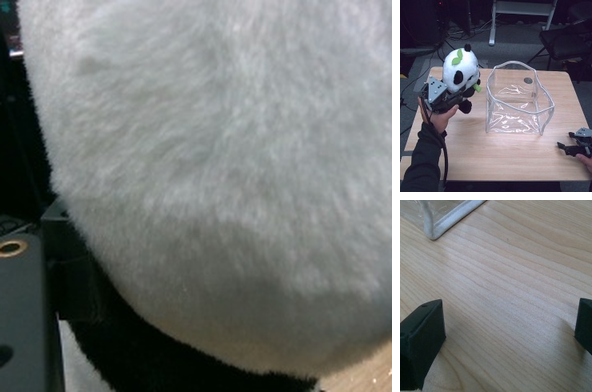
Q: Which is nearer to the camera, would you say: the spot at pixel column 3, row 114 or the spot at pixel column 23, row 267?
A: The spot at pixel column 23, row 267
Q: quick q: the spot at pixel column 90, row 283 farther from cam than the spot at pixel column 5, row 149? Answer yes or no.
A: No
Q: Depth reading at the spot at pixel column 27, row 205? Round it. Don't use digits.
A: One hundred seventy-three centimetres
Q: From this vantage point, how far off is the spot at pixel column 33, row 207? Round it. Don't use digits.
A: One hundred seventy-one centimetres
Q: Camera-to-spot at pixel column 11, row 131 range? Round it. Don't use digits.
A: One hundred fifty-two centimetres
